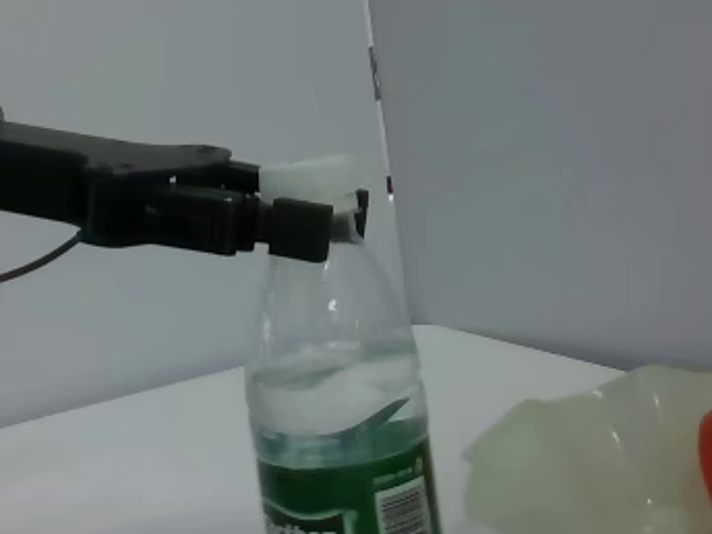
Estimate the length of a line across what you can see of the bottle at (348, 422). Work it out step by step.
True size ≈ 5.8 cm
Opposite edges: (252, 435), (425, 413)
Size in pixels = sqrt((425 - 252)^2 + (435 - 413)^2) = 174 px
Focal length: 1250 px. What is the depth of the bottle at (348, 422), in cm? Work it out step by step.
Depth = focal length * true size / size in pixels = 1250 * 5.8 / 174 = 41.7 cm
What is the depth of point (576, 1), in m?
0.809
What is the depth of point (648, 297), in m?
0.806
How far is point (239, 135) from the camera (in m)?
0.965
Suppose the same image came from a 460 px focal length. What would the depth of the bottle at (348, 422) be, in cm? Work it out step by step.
Depth = focal length * true size / size in pixels = 460 * 5.8 / 174 = 15.3 cm
